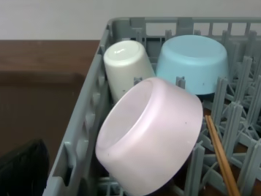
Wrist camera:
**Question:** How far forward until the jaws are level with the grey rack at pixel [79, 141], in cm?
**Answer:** 9.2 cm or so.

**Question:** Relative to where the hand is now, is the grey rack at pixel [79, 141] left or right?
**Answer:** left

